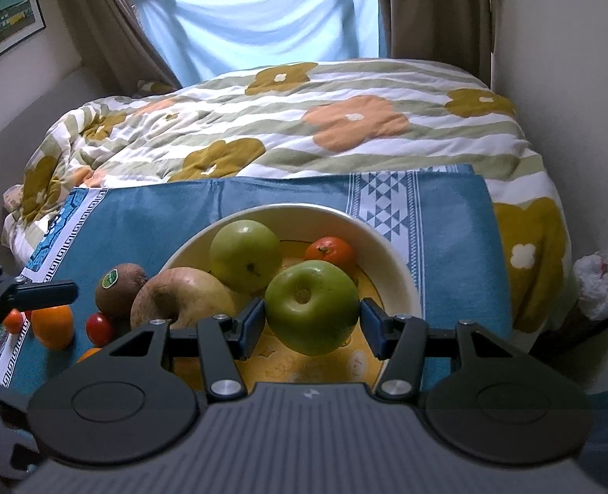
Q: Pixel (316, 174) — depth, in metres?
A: 0.627 metres.
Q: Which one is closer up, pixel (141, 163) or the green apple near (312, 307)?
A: The green apple near (312, 307).
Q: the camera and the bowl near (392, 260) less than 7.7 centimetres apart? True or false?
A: False.
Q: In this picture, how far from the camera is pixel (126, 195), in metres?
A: 0.376 metres.
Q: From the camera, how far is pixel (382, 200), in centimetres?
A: 27.0 centimetres.
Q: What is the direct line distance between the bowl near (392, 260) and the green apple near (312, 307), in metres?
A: 0.084 metres.
